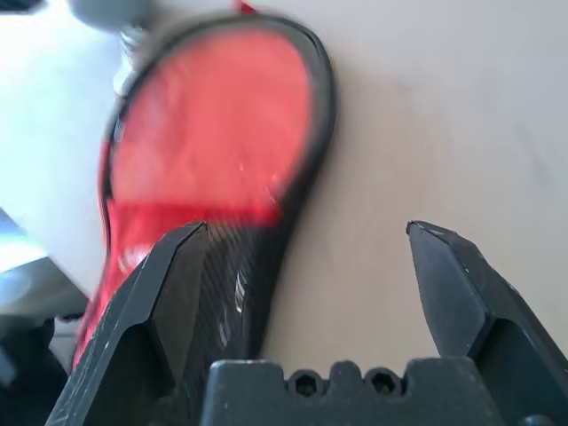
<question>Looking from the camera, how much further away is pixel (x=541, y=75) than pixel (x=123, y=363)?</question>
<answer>0.140 metres farther.</answer>
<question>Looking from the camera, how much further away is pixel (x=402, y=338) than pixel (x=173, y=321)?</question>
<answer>0.093 metres farther.</answer>
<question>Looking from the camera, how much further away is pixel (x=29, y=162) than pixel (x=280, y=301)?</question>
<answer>0.133 metres farther.</answer>
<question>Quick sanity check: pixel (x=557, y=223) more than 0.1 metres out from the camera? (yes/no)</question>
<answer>yes</answer>
